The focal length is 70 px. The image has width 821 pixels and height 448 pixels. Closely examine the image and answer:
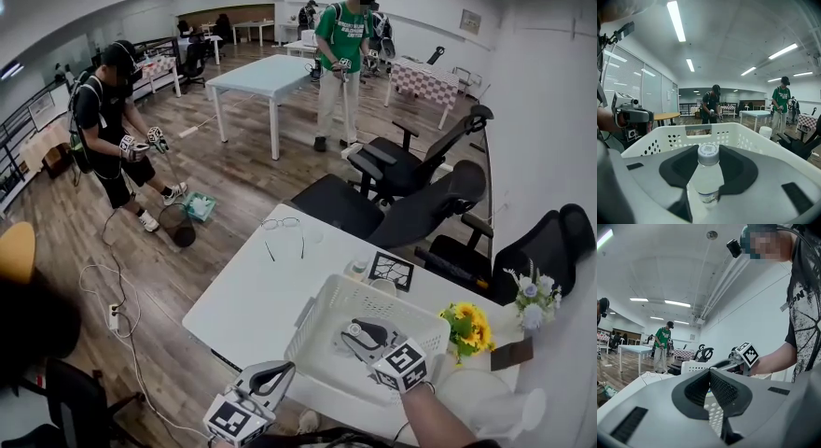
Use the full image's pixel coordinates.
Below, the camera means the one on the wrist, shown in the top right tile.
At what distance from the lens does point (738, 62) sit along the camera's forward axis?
337.9cm

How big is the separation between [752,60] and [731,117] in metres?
3.969

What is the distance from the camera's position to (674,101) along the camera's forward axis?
4015 mm

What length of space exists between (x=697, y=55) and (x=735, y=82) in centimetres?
343.8

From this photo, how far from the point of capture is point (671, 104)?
3495mm

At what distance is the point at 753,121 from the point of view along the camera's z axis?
349.1 cm

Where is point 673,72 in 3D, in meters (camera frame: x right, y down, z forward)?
(-2.323, -2.530, 3.605)

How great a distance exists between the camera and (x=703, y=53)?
112.20 inches

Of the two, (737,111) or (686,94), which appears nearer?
(737,111)

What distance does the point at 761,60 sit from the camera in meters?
2.666

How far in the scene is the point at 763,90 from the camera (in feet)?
16.817

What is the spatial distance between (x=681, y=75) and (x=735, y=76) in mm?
4248

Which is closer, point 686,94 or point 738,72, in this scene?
point 738,72

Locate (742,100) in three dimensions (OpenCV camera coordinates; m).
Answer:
(3.285, -1.170, 5.972)

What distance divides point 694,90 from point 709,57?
3265 mm

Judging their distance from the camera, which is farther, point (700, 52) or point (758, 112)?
point (700, 52)

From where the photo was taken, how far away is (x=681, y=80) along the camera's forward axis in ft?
14.886
